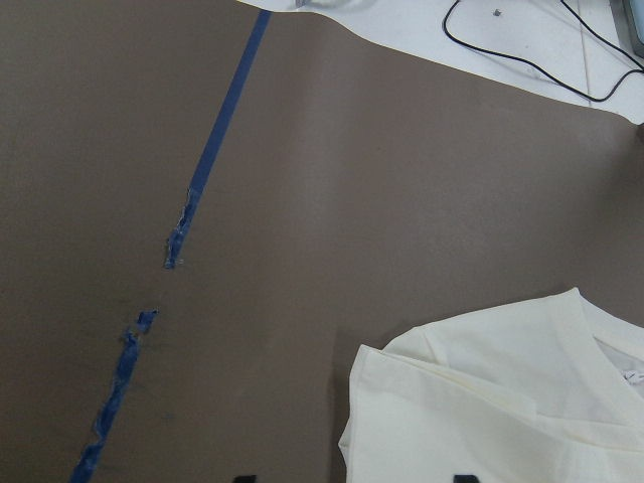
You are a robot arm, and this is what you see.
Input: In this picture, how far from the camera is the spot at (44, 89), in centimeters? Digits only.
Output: 33.1
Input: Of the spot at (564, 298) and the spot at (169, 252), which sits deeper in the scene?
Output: spot at (564, 298)
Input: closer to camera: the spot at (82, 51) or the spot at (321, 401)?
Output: spot at (321, 401)
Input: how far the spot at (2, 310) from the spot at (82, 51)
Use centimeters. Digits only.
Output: 20.3
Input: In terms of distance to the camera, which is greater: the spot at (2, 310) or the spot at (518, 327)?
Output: spot at (518, 327)
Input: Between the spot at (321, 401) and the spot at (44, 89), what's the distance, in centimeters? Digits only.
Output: 28.8
